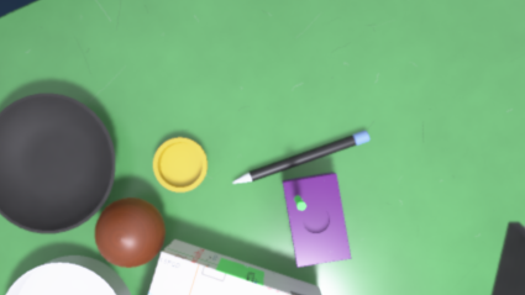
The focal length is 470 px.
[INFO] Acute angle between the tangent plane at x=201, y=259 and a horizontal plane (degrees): 89
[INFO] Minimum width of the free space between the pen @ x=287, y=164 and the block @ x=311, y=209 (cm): 0.8
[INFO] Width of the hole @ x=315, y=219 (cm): 2.4
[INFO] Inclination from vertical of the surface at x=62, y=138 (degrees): 90
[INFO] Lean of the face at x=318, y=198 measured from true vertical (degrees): 90
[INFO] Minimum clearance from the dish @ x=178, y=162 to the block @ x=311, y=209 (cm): 7.0
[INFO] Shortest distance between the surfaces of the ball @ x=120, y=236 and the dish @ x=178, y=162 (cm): 2.0
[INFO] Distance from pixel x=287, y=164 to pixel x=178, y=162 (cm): 10.2
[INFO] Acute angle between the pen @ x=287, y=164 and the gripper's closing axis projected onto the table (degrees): 18
